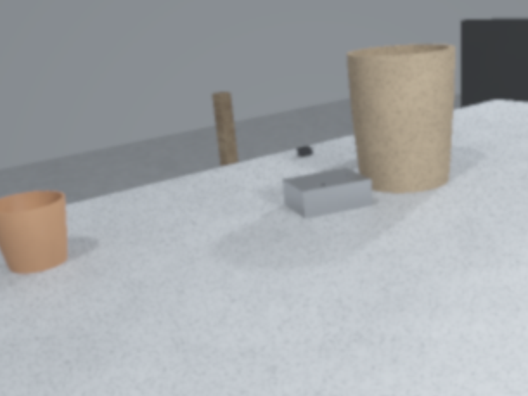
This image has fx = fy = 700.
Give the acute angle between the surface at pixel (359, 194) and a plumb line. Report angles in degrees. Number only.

0

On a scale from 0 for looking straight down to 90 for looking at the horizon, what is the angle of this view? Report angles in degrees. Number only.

74

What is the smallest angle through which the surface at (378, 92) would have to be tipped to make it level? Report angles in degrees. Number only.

88

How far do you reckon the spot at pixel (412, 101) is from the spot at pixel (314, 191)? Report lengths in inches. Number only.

5

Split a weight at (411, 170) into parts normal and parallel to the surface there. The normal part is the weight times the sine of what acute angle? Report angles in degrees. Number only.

4

